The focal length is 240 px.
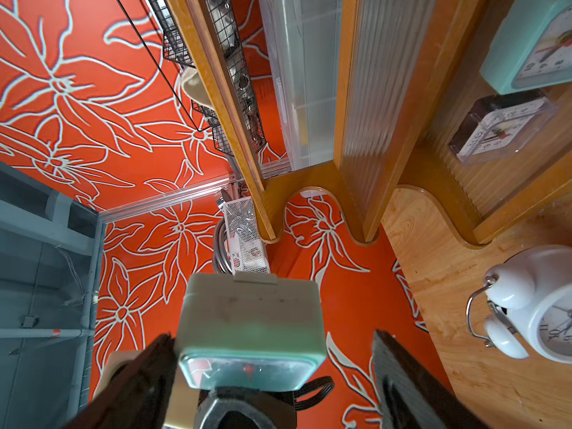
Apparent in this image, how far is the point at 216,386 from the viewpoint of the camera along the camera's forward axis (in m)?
0.117

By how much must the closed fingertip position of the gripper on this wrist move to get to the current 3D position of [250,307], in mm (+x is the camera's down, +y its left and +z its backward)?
(-12, 10, -4)

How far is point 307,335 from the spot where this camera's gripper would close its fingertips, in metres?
0.014

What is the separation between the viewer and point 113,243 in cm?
82.8

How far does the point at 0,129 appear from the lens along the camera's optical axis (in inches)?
19.94

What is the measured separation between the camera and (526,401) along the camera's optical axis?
14.22 inches

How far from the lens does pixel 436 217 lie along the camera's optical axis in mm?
455

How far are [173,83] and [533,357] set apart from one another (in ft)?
2.464

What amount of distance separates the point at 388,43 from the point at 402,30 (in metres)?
0.022

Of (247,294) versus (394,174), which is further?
(394,174)

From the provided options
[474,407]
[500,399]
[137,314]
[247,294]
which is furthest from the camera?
[137,314]

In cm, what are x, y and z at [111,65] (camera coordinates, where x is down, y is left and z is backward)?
(-28.4, 35.7, -46.3)

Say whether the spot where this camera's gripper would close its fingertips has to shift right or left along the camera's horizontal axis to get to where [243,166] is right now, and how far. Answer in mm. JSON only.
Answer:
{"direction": "left", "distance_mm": 37}

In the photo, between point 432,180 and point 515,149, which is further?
point 432,180

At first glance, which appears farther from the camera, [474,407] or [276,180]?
[474,407]

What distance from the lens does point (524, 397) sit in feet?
1.185

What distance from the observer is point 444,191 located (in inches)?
14.80

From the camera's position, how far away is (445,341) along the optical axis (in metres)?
0.535

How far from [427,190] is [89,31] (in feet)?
2.087

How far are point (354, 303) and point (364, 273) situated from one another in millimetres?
87

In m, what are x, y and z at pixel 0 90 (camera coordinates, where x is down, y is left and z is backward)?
(-0.232, 0.578, -0.446)

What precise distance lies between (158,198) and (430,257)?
33.67 inches

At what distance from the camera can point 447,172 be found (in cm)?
38.7

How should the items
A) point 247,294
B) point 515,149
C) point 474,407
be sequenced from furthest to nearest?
point 474,407 → point 515,149 → point 247,294

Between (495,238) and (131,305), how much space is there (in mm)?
905

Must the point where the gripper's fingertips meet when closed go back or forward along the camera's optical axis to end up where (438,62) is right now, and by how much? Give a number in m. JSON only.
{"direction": "forward", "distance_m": 0.041}

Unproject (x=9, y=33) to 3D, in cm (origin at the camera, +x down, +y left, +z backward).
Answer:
(-29.3, 48.0, -38.1)
